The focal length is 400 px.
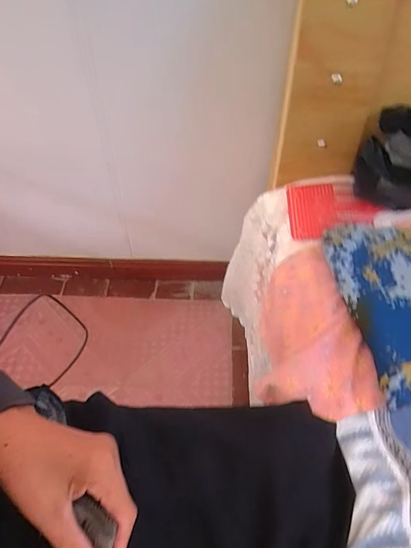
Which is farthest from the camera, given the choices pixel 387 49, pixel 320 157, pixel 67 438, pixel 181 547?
pixel 320 157

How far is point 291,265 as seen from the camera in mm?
722

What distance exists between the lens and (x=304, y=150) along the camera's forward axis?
75.0 centimetres

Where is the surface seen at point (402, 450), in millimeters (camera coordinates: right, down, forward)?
(270, 242, 513)

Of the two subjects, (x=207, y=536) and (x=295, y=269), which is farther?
(x=295, y=269)

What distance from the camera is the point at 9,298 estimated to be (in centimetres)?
123.3

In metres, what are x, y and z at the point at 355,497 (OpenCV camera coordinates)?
(0.194, 0.289, 0.484)

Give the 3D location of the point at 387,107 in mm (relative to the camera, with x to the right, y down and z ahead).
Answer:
(313, -283, 687)

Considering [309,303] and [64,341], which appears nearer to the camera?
[309,303]

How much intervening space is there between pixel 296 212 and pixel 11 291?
3.190ft

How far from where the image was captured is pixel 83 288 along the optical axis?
1.295 m

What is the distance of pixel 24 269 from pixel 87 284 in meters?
0.196

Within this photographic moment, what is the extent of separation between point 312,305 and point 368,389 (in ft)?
0.536

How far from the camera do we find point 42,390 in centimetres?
46.0

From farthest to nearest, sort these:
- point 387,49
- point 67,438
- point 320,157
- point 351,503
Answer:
point 320,157 → point 387,49 → point 351,503 → point 67,438

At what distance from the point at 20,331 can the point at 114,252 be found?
360 mm

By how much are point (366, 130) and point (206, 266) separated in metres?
0.659

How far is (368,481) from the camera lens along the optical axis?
0.494 meters

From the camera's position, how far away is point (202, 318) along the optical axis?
1.215 meters

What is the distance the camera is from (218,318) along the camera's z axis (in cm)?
119.8

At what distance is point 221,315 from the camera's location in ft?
3.949

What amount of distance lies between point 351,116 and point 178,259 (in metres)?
0.705
